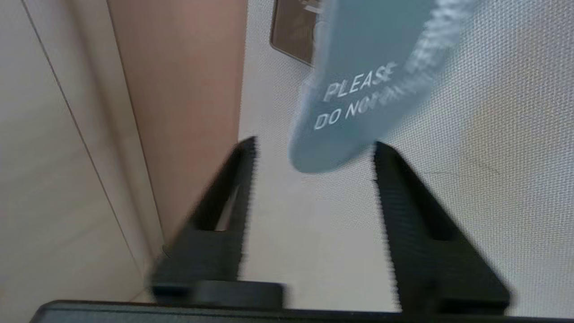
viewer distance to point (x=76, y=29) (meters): 0.40
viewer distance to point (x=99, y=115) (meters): 0.49
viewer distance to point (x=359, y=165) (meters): 0.21
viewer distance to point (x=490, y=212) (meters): 0.17
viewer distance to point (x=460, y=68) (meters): 0.14
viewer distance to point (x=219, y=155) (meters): 0.44
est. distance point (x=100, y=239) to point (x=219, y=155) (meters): 0.37
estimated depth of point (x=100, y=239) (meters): 0.60
